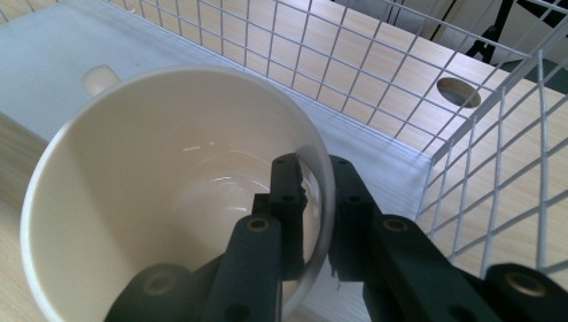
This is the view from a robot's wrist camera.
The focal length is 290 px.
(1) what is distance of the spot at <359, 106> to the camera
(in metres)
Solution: 0.283 metres.
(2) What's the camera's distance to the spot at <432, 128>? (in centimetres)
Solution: 28.5 centimetres.
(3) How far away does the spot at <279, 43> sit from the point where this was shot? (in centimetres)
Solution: 32.7 centimetres.
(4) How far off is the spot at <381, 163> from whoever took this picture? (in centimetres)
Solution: 23.1 centimetres.
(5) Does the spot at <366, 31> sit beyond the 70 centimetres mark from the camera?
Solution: Nope.
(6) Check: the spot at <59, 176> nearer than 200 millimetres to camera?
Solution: Yep.
